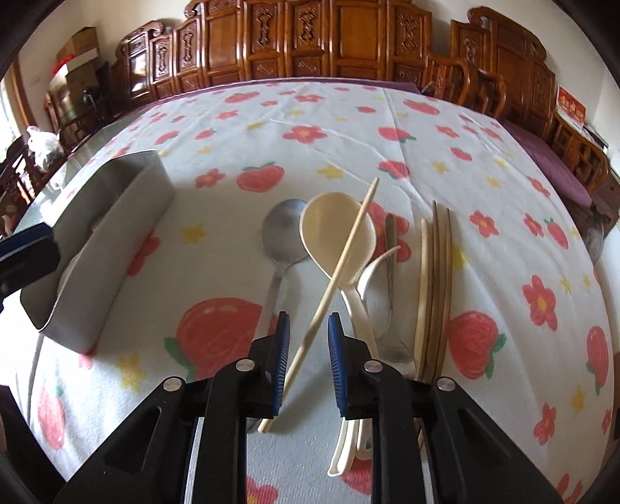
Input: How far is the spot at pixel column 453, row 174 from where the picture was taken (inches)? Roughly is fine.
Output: Roughly 9 in.
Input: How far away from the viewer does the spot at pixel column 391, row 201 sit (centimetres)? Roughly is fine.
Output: The camera is 20 cm from the spot at pixel column 391, row 201.
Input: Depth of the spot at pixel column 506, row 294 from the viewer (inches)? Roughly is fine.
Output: I'd say 6 in.
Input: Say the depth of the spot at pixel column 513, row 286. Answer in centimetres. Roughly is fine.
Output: 15 cm.
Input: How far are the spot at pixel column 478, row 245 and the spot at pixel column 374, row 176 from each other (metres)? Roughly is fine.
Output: The distance is about 0.12 m.
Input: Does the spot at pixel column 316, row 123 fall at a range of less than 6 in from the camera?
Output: no
